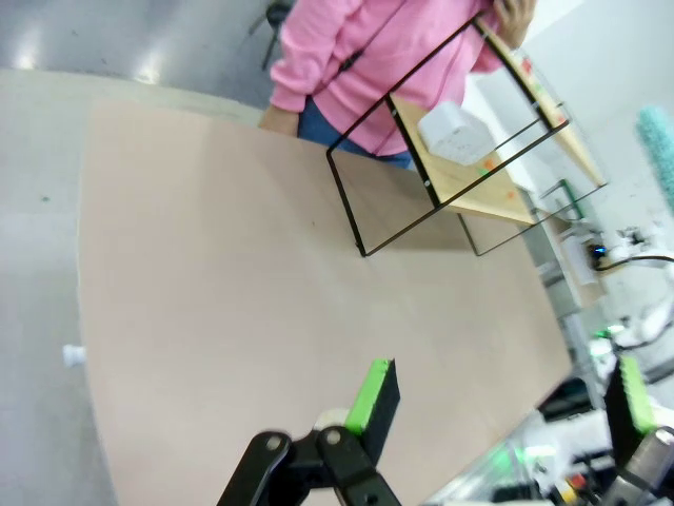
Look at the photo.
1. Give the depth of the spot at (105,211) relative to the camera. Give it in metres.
0.381m
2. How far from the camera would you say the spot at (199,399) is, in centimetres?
37.6cm
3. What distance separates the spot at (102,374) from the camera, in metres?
0.300m
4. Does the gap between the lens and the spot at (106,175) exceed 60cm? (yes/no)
No
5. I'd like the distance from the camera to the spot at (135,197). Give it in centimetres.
42.5cm
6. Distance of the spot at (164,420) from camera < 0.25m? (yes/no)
No
